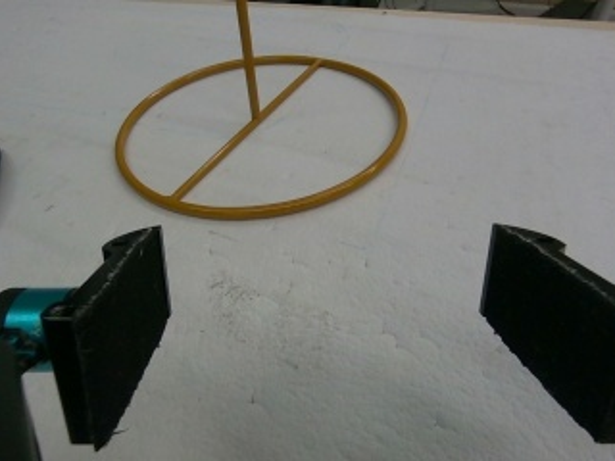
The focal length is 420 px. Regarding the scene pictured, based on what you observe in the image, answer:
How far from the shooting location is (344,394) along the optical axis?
0.12 meters

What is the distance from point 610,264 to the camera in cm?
15.4

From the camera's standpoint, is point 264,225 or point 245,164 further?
point 245,164

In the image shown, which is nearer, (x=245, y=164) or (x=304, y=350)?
(x=304, y=350)

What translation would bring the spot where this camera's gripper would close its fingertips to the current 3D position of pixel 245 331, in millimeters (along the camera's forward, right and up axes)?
(27, -23, -28)

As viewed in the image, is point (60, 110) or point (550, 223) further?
point (60, 110)

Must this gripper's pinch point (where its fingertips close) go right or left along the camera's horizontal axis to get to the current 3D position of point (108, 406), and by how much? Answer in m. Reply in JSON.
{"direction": "left", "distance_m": 0.035}

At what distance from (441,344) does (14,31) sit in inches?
18.07

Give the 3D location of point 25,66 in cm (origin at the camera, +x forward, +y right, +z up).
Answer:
(31.4, -22.2, 13.0)

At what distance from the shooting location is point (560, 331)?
0.259 ft

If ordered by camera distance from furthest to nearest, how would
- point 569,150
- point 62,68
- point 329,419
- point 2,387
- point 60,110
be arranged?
point 62,68 → point 60,110 → point 569,150 → point 329,419 → point 2,387

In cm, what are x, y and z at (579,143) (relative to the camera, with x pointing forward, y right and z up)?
(20.5, 12.9, 4.2)

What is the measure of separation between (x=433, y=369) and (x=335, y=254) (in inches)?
2.15

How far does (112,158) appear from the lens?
216mm

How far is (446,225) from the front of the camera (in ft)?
0.56

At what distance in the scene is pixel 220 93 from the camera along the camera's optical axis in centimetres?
26.1

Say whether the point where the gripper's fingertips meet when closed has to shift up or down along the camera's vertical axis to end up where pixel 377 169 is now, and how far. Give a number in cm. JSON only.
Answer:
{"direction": "up", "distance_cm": 3.4}

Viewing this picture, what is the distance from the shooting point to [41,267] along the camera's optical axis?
163 mm

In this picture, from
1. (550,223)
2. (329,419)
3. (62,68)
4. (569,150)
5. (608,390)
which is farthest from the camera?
(62,68)

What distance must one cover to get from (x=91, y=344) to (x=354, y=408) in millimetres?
81

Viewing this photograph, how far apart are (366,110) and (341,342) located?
14.5 cm

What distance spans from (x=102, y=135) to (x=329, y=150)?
13.1cm

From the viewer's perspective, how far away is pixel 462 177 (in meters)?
0.19

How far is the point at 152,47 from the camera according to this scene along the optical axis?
0.32m

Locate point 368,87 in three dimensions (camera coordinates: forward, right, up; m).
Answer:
(0.254, 0.036, 0.086)

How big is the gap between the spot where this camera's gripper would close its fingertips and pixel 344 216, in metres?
0.07

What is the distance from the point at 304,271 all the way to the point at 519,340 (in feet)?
0.27
